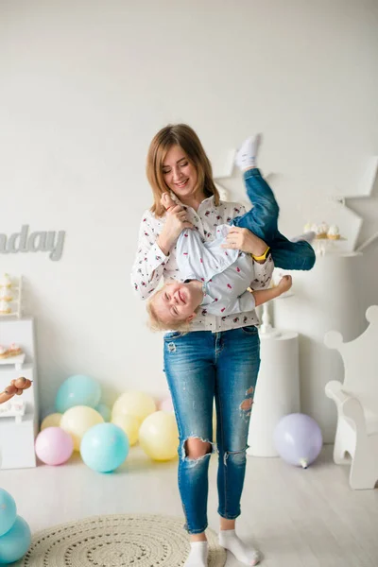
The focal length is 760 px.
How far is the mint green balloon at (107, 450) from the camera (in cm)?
338.7
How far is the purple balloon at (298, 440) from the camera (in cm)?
344.9
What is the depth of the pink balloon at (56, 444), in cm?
355.1
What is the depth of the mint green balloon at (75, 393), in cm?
388.3
